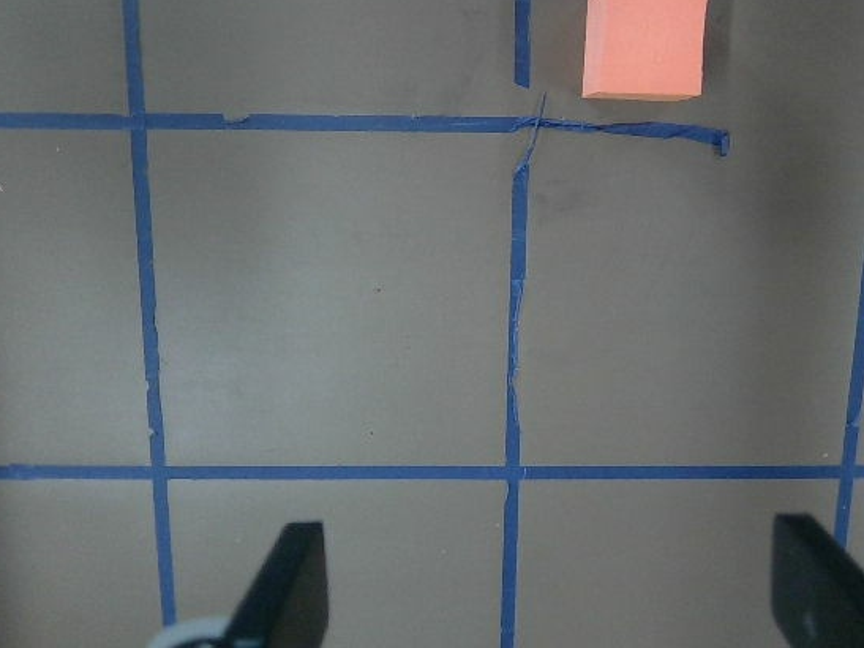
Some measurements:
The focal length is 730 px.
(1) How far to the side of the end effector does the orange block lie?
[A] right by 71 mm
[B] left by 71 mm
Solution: A
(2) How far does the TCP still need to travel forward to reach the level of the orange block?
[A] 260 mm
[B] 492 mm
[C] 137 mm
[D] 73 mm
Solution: A
